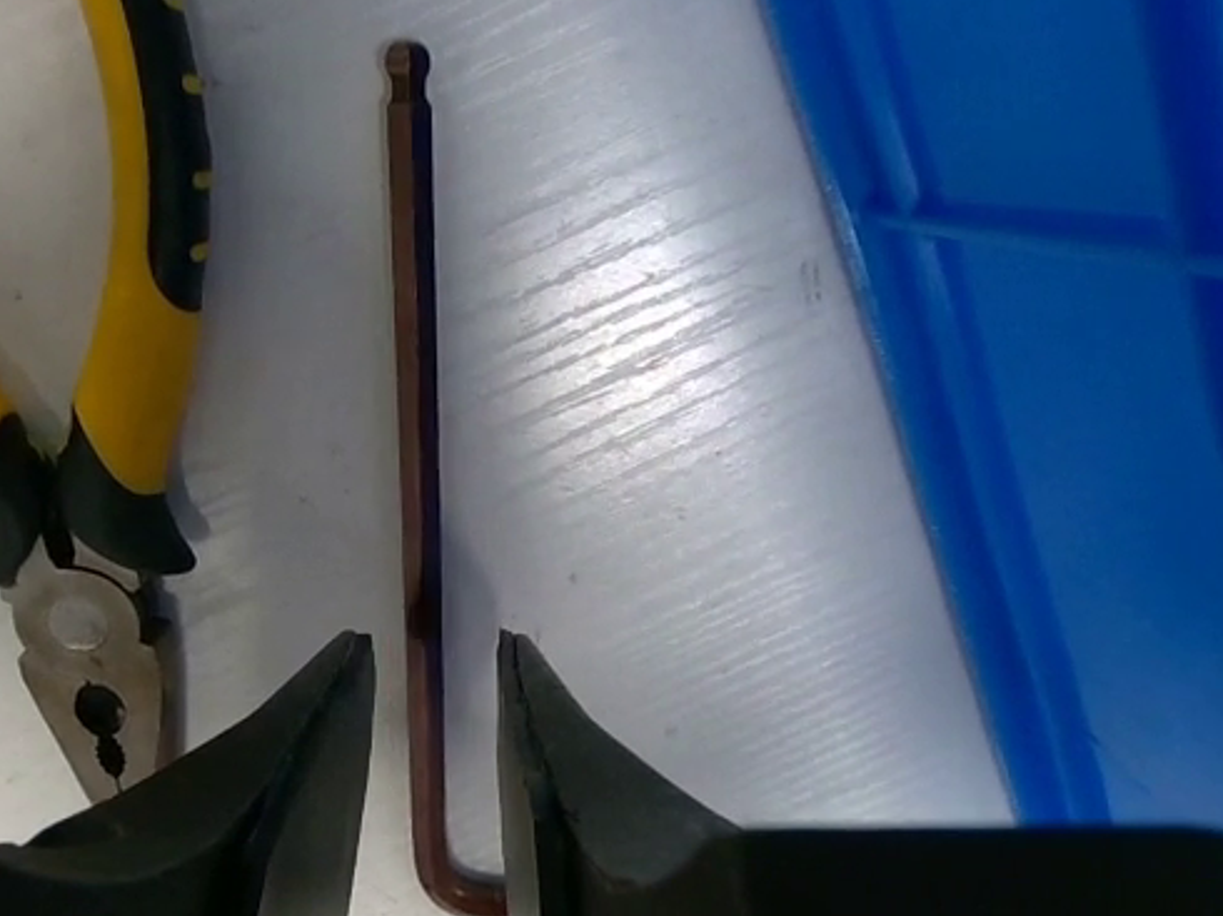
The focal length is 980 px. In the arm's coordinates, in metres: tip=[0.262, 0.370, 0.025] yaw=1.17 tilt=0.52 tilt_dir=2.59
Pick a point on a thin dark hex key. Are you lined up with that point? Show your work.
Thin dark hex key: at (415, 343)
Spot straight below the gripper: (428, 616)
Error right in the picture ≈ -0.001 m
Error up in the picture ≈ 0.044 m
Picture right, in the arm's axes = (cos(yaw), sin(yaw)) = (cos(1.17), sin(1.17)) = (0.390, 0.921)
Picture up, in the arm's axes = (-sin(yaw), cos(yaw)) = (-0.921, 0.390)
Move = error right × picture right + error up × picture up = -0.001 × (0.390, 0.921) + 0.044 × (-0.921, 0.390) = (-0.041, 0.016) m
Goal = tip + move = (0.262, 0.370) + (-0.041, 0.016) = (0.221, 0.386) m
Length of the move = √((-0.041)² + 0.016²) = 0.044 m
Lined up (within 0.02 m)? 0.044 ≥ 0.02, so no
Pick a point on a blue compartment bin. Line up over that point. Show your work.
Blue compartment bin: at (872, 295)
Spot straight below the gripper: (428, 616)
Error right in the picture ≈ 0.065 m
Error up in the picture ≈ 0.051 m
Picture right, in the arm's axes = (cos(yaw), sin(yaw)) = (cos(1.17), sin(1.17)) = (0.390, 0.921)
Picture up, in the arm's axes = (-sin(yaw), cos(yaw)) = (-0.921, 0.390)
Move = error right × picture right + error up × picture up = 0.065 × (0.390, 0.921) + 0.051 × (-0.921, 0.390) = (-0.022, 0.080) m
Goal = tip + move = (0.262, 0.370) + (-0.022, 0.080) = (0.240, 0.450) m
Length of the move = √((-0.022)² + 0.080²) = 0.083 m
Already lined up (within 0.02 m)? 0.083 ≥ 0.02, so no
